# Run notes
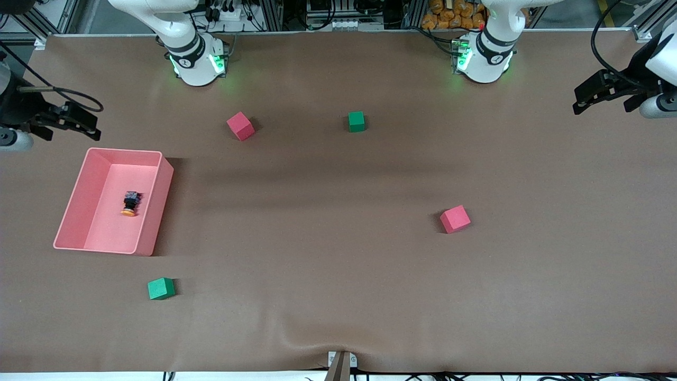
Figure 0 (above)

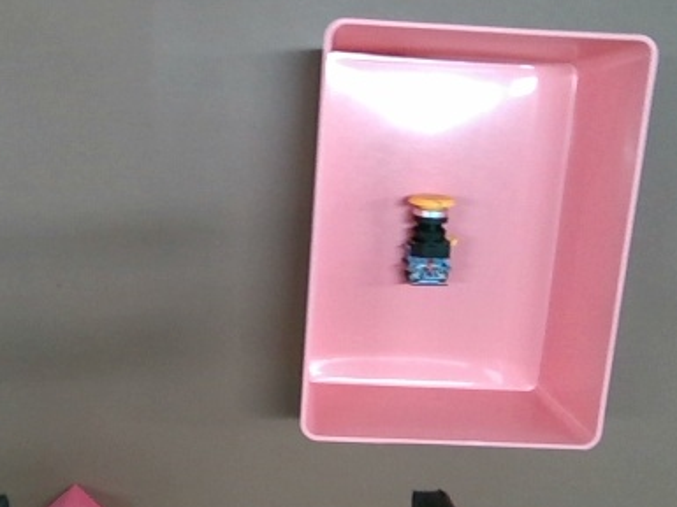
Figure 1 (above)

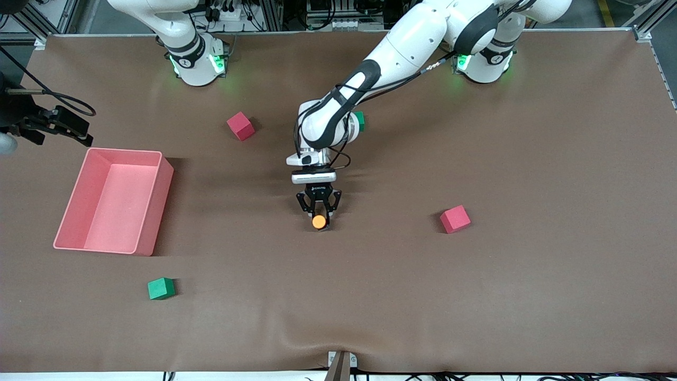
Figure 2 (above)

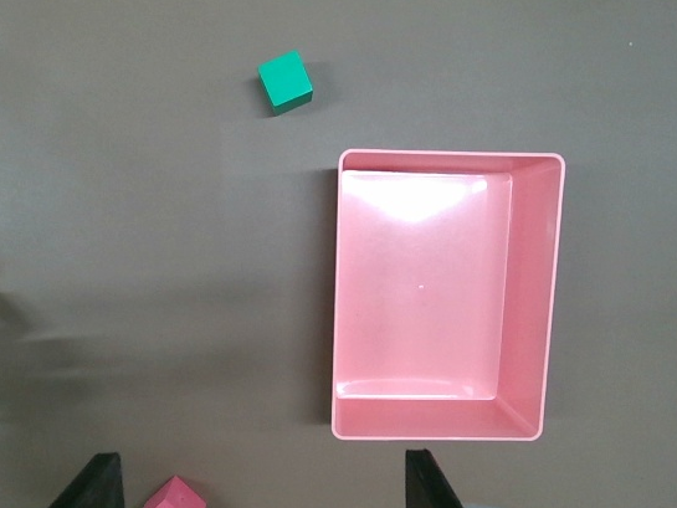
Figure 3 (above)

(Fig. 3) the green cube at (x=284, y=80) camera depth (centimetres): 54.6
